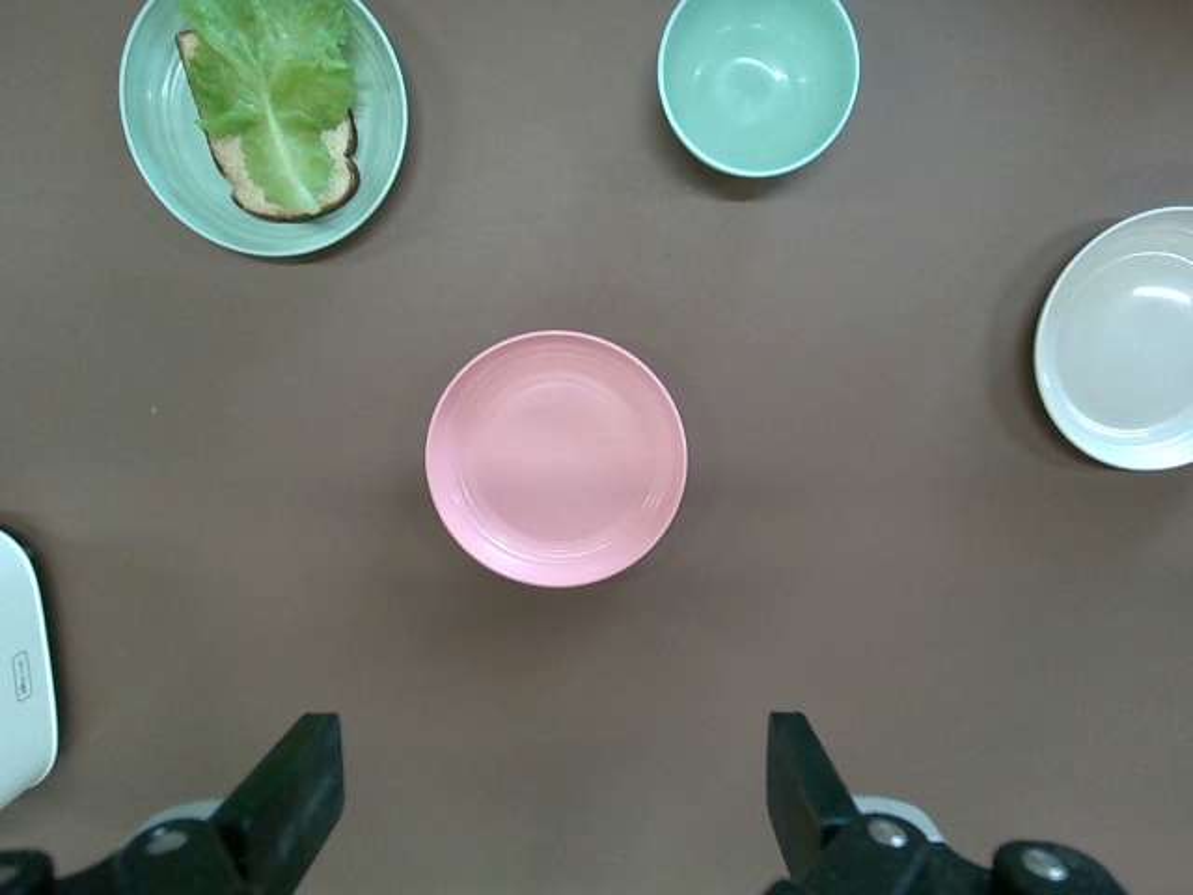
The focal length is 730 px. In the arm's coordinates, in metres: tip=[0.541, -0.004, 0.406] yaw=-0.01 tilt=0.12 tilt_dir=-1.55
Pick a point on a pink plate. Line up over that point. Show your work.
Pink plate: pixel (556, 448)
Spot straight below the gripper: (586, 429)
Gap right in the image ≈ -0.025 m
Gap up in the image ≈ -0.014 m
Image right, in the arm's axes = (cos(yaw), sin(yaw)) = (cos(-0.01), sin(-0.01)) = (1.000, -0.010)
Image up, in the arm's axes = (-sin(yaw), cos(yaw)) = (0.010, 1.000)
Move = gap right × image right + gap up × image up = -0.025 × (1.000, -0.010) + (-0.014) × (0.010, 1.000) = (-0.025, -0.014) m
Goal = tip + move = (0.541, -0.004) + (-0.025, -0.014) = (0.516, -0.018) m
Distance to move = √((-0.025)² + (-0.014)²) = 0.029 m
Lined up before the move (within 0.02 m)? 0.029 ≥ 0.02, so no
